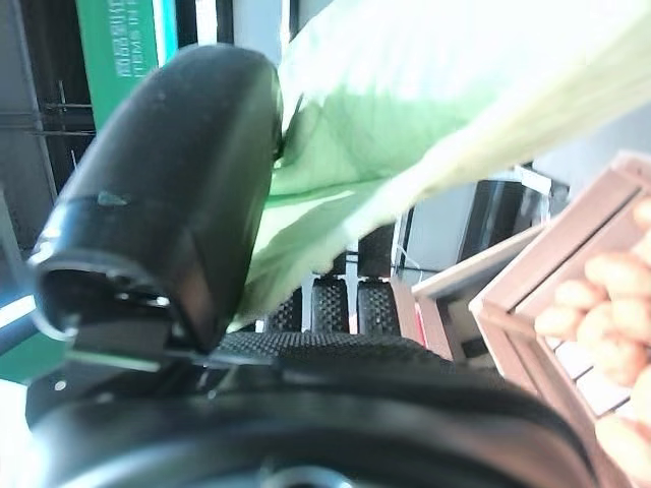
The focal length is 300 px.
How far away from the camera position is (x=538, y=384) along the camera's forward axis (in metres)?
0.455

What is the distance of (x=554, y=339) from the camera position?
1.844 ft

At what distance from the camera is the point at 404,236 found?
65.91 inches

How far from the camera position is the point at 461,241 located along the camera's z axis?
169.8 centimetres

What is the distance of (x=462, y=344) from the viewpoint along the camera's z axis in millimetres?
538

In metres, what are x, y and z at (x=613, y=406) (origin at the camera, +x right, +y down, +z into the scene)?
(0.440, 0.228, 0.420)

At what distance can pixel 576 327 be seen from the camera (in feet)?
1.701

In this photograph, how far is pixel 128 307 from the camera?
5.7cm

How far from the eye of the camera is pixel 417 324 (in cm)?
53.7

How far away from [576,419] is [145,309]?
58.8 cm

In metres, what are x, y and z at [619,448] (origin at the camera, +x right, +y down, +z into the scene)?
(0.387, 0.248, 0.359)
